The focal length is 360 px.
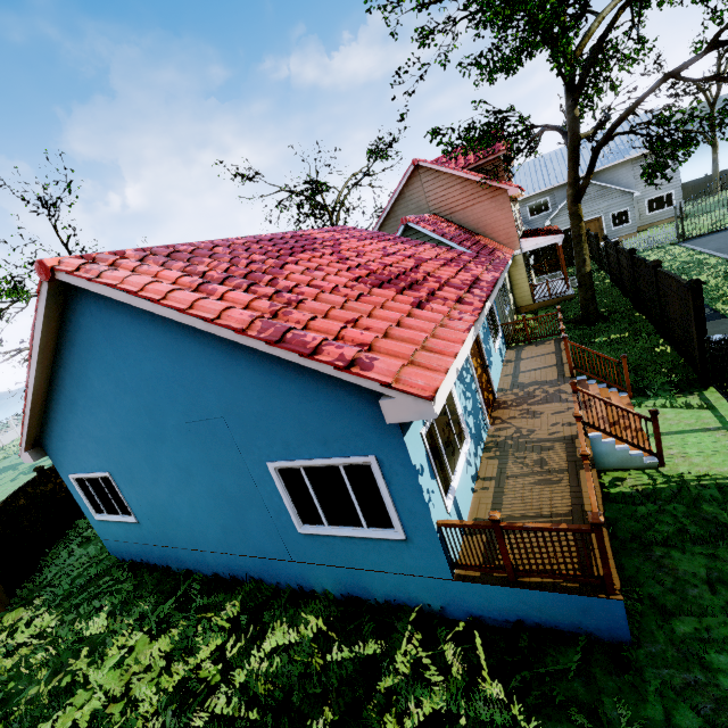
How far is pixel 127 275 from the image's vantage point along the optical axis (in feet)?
17.8

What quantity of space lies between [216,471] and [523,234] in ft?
69.2

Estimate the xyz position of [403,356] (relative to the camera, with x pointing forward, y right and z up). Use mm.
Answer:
(4578, 494, 93)

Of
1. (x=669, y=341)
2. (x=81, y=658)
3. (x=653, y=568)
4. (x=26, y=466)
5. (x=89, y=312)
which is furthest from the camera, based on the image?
(x=26, y=466)

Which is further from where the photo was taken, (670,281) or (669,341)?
(669,341)

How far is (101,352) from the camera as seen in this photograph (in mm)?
6633

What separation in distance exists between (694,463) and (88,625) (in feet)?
42.4

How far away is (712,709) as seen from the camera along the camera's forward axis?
3.68m

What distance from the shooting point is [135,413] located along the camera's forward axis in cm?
693

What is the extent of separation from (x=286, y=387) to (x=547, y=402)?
6.72 meters

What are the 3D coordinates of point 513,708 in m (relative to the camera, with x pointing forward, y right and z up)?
(4.44, 1.83, -4.20)

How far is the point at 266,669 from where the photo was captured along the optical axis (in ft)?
19.3

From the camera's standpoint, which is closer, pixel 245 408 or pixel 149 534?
pixel 245 408

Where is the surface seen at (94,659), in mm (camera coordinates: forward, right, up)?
(7152, -5286, -5800)

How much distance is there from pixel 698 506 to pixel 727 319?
934 cm

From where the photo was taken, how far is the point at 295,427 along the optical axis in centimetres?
532

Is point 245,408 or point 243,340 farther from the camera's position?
point 245,408

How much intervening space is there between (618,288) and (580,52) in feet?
33.9

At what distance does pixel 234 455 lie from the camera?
6.16m

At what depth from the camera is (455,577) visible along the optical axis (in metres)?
5.18

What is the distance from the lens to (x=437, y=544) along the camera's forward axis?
16.5ft

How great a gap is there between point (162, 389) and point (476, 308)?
5.79 m

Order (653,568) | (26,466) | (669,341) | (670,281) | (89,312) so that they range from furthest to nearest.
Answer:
(26,466)
(669,341)
(670,281)
(89,312)
(653,568)
